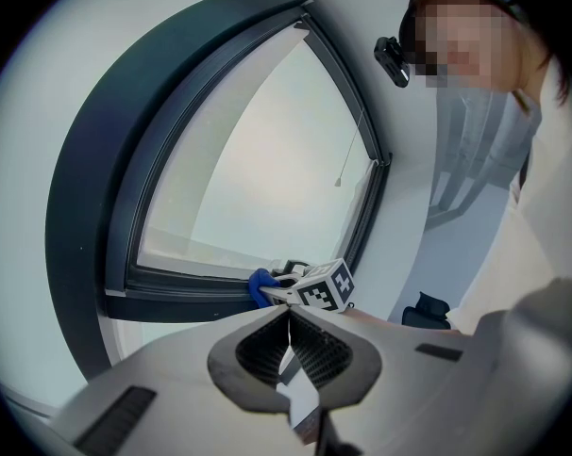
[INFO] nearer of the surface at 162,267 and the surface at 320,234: surface at 162,267
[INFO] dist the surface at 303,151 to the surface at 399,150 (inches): 28
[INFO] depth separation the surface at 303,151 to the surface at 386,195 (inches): 12
